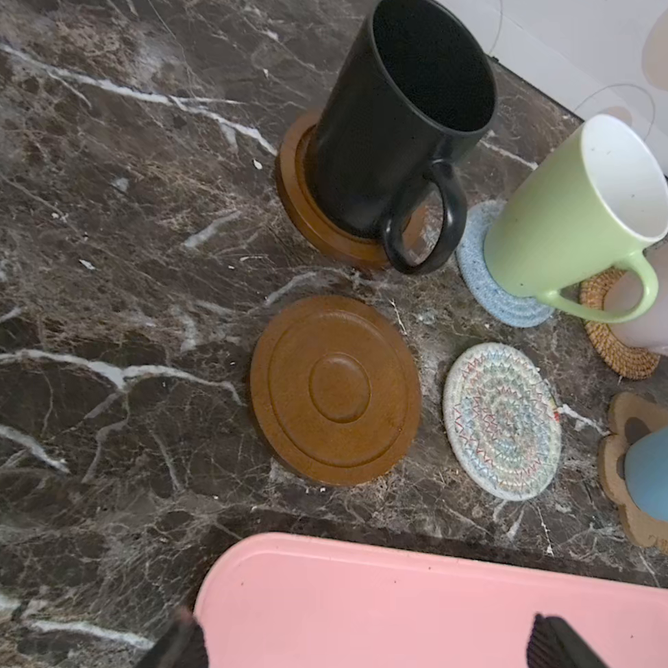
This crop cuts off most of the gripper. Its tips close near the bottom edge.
**Question:** distance from fingertips to the black mug at (406, 107)?
**Answer:** Roughly 21.6 centimeters

**Question:** What is the depth gap between the gripper fingertips and the brown paw coaster at (635, 415), along the approach direction only?
**Answer:** Roughly 28.4 centimeters

**Question:** sideways move needed to align with the brown paw coaster at (635, 415)?
**Answer:** 23.4 centimeters to the right

